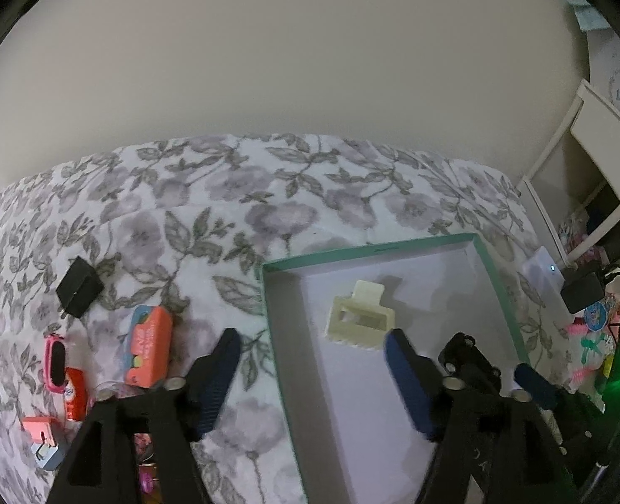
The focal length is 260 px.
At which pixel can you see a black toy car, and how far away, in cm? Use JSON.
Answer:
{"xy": [459, 349], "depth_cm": 17.6}

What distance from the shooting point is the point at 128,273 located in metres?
0.22

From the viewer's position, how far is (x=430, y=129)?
0.35 metres

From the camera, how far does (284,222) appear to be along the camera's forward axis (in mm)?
264

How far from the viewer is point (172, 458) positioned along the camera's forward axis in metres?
0.04

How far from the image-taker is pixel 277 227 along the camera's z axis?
0.26 m

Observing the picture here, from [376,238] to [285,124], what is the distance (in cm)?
22.2

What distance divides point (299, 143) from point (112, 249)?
0.28m

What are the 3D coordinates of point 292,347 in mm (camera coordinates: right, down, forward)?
(-14, 78, 200)

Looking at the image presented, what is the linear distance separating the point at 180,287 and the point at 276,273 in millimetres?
95

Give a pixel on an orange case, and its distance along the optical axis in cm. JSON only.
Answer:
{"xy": [150, 345], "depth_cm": 17.0}

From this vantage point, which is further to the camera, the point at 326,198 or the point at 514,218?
the point at 514,218

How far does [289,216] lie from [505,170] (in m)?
0.46

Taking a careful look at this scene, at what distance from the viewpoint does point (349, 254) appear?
22.7 cm

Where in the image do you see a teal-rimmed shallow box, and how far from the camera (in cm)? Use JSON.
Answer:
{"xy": [501, 297], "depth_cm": 21.6}

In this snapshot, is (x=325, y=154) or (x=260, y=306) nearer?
(x=260, y=306)

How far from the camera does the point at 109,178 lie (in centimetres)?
29.4

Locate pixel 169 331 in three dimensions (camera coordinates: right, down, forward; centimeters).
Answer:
(-12.0, 6.6, 18.7)

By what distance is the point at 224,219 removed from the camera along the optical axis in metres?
0.26

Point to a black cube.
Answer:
(80,290)

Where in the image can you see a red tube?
[75, 393]
